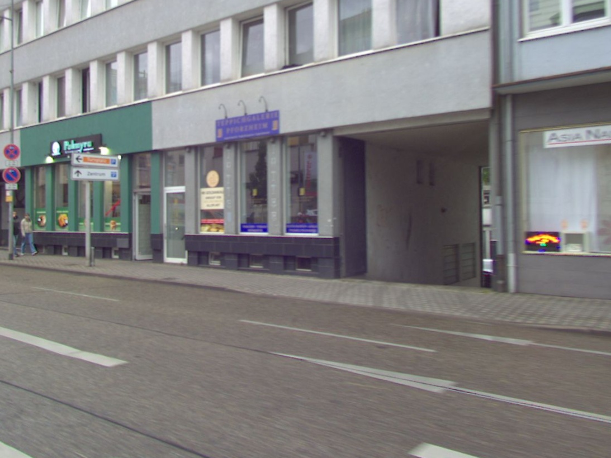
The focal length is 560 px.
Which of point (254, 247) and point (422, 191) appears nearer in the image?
point (254, 247)

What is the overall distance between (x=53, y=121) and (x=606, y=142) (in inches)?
709

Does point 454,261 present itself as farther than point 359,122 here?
Yes

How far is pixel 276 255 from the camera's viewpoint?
14765 mm

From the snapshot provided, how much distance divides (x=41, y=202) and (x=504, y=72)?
17.9m

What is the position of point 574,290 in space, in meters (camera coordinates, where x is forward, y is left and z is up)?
(11.32, -4.87, -1.08)

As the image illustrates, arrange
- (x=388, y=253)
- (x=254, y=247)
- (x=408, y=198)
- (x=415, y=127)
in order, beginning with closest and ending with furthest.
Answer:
(x=415, y=127) < (x=254, y=247) < (x=388, y=253) < (x=408, y=198)

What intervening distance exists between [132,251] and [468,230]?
41.5ft

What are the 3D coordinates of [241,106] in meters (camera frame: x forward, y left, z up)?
(15.06, 1.76, 3.26)

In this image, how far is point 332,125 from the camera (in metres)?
13.6

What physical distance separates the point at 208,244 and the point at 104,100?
7129 mm

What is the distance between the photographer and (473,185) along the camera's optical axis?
23154 millimetres

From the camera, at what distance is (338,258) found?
14.0 meters

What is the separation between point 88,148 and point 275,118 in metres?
7.97

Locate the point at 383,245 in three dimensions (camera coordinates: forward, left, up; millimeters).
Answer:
(16215, -2122, -442)

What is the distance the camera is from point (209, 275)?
1523 cm

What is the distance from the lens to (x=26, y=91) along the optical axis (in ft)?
69.2

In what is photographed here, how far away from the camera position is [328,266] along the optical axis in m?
14.0

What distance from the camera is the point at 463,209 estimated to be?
2206 cm

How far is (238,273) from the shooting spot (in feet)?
50.7

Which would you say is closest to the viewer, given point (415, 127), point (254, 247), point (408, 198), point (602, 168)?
point (602, 168)

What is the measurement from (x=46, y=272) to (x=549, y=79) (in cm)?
1405

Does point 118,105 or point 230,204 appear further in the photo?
point 118,105
